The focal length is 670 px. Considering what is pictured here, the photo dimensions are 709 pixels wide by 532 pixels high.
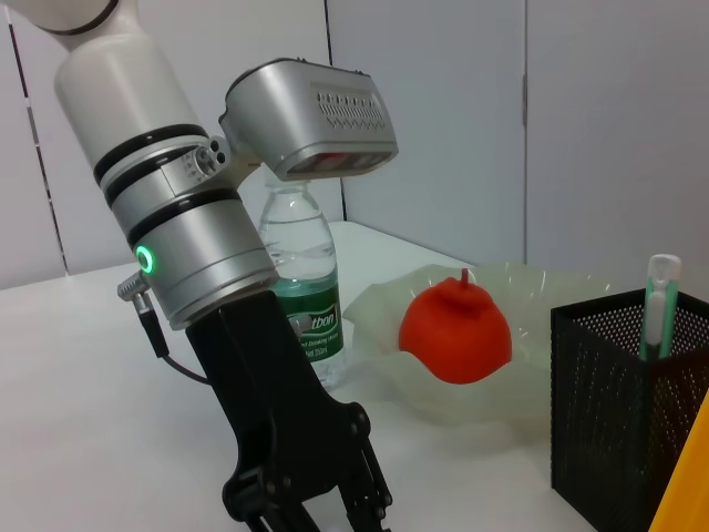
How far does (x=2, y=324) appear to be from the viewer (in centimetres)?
71.9

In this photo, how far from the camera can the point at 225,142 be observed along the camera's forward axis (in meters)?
0.29

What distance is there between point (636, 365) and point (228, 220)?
19.5 centimetres

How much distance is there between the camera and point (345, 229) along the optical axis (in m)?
0.99

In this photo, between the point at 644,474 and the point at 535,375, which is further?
the point at 535,375

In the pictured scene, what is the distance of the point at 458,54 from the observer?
28.50 inches

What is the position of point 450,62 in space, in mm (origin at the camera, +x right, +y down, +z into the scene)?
(97, -225, 739)

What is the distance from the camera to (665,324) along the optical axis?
1.185ft

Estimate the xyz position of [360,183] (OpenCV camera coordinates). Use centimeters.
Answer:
(-0.2, -12.4, 98.3)

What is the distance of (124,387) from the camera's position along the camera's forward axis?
0.56 meters

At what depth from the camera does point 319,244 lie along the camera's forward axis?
489 millimetres

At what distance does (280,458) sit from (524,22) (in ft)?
1.64

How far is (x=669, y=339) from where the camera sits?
0.36 m

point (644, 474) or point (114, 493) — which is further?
point (114, 493)

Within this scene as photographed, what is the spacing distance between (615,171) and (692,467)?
36.3cm

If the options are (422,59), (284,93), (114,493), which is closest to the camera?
(284,93)

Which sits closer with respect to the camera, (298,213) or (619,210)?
(298,213)

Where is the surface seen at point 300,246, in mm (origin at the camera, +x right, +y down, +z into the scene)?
(-44, -15, 484)

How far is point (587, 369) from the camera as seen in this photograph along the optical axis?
1.106ft

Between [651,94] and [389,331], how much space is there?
27.6 cm

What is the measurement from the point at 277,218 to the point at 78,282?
46.0 cm

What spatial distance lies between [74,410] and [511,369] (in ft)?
1.10

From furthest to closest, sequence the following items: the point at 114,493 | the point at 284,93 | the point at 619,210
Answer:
the point at 619,210, the point at 114,493, the point at 284,93
